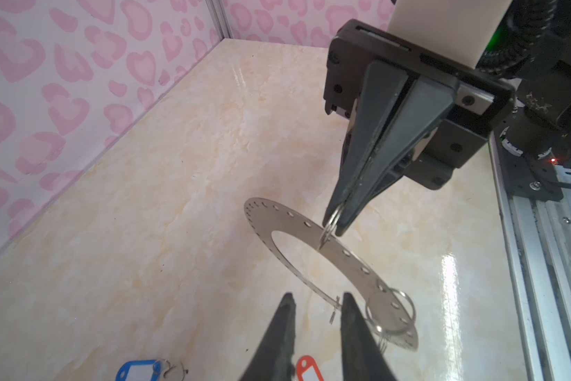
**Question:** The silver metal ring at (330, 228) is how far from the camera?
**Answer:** About 4.0 inches.

